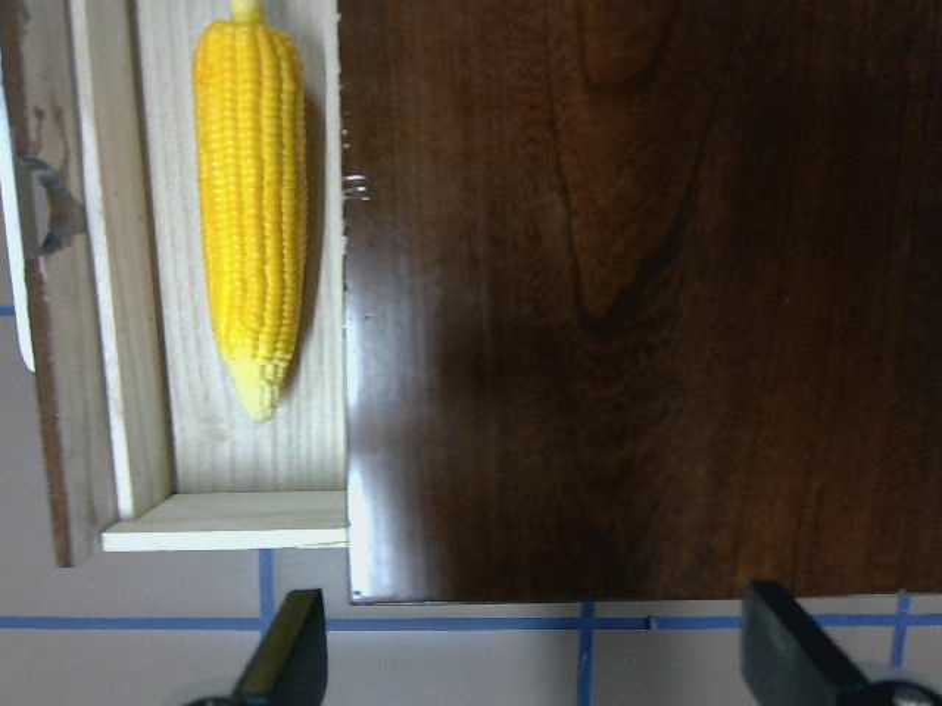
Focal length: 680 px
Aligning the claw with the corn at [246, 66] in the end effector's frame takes 4 inches left and 7 inches up.
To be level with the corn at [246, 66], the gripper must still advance 6 inches.
